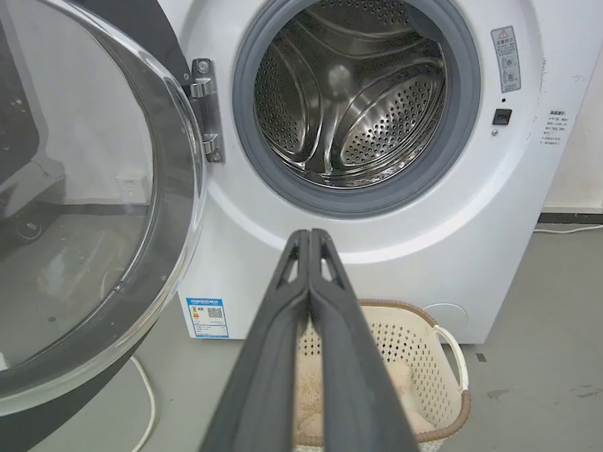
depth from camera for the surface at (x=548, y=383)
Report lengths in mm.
599
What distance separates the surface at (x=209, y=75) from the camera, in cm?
42.9
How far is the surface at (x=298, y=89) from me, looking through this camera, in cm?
76.9
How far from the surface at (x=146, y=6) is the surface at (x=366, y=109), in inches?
22.2
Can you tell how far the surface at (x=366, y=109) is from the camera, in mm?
775
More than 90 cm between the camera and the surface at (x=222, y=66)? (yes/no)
no
